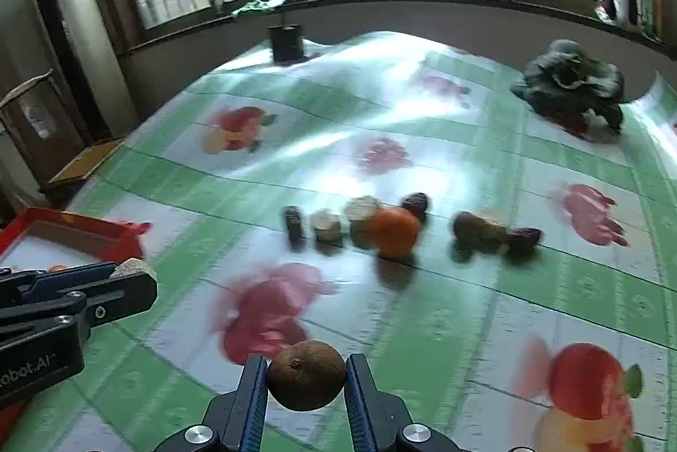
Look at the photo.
Is the round brown fruit at pixel column 307, row 372's width bigger than 60mm? True or false? Answer: false
Quick one: depth of the round brown fruit at pixel column 307, row 372? Roughly is fine. Answer: 114mm
